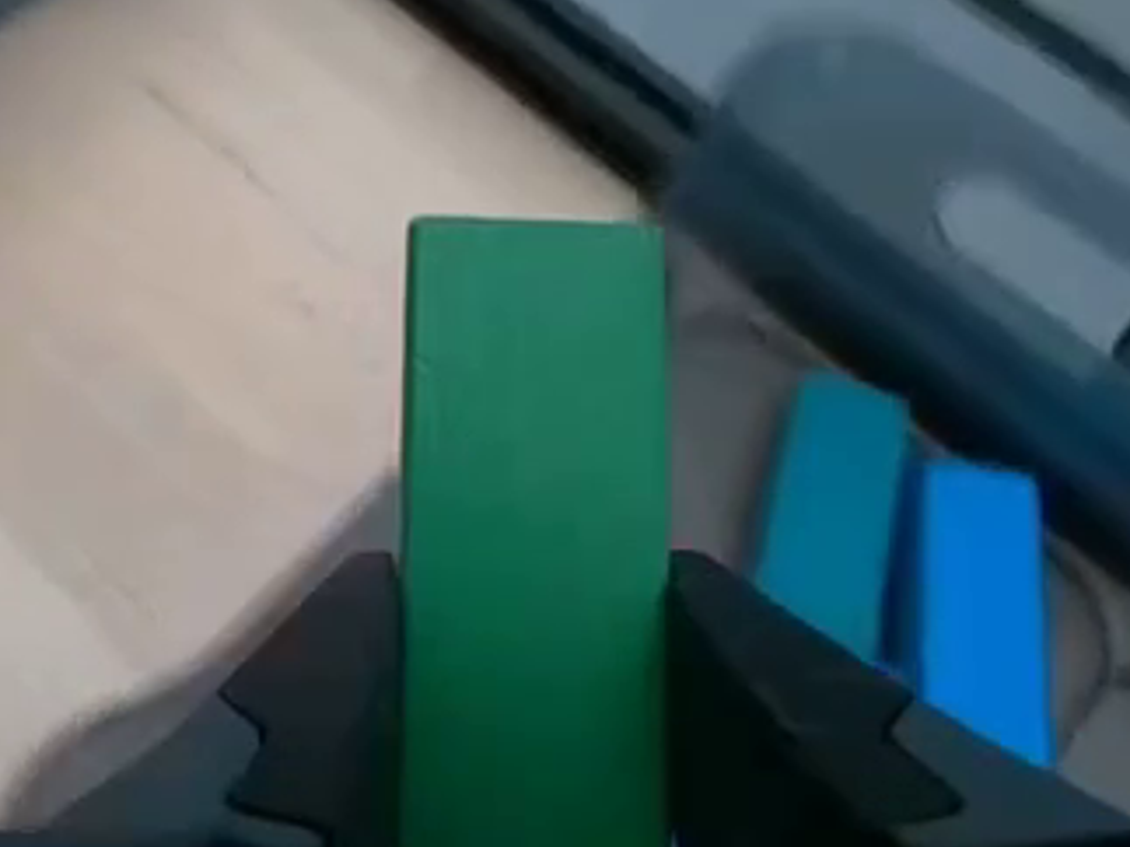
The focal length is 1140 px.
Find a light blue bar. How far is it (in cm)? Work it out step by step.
Pixel: (837, 477)
Opposite edges: (766, 507), (894, 524)
Size in the image = √((894 - 766)² + (524 - 507)²) = 129 px
True size ≈ 2.5 cm
Depth = focal length × true size / size in the image = 1140 × 2.5 / 129 = 22.1 cm
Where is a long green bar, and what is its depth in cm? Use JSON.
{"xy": [533, 810], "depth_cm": 8.9}
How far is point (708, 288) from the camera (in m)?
0.262
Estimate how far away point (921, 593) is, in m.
0.219
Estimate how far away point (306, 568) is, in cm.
23.2
